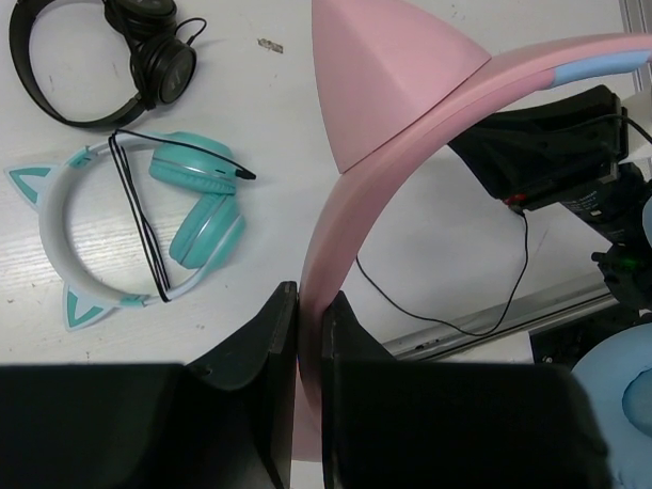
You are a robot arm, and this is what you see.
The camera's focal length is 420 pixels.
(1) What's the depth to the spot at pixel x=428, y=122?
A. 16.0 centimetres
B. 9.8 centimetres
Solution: B.
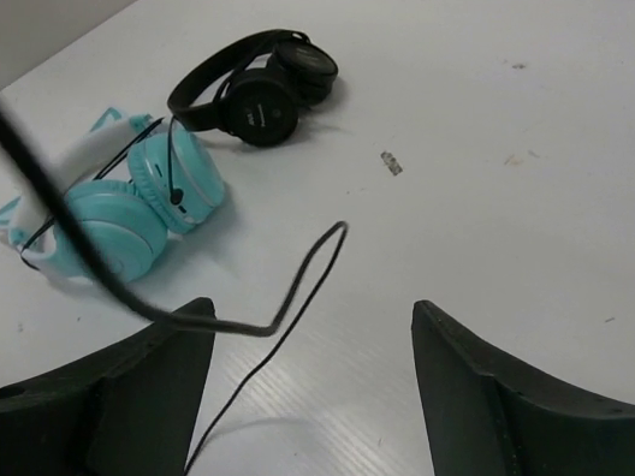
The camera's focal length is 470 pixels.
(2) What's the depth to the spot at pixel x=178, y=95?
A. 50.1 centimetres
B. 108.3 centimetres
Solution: A.
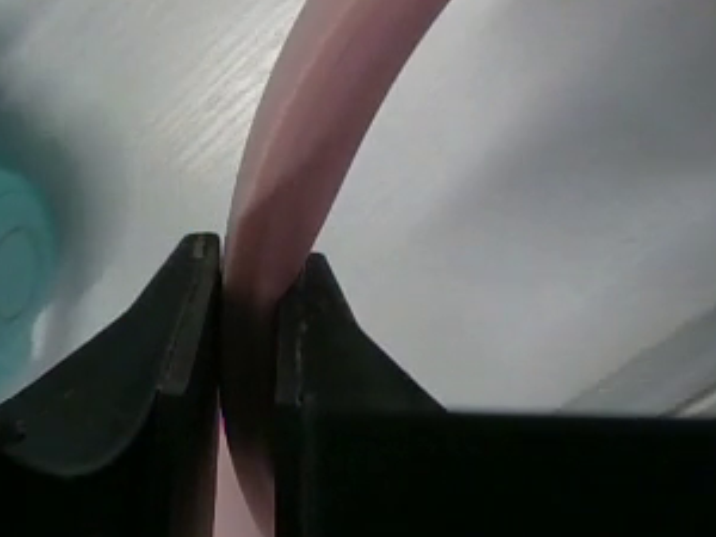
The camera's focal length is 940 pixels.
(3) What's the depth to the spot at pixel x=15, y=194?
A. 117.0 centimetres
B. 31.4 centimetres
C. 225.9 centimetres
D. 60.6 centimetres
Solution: B.
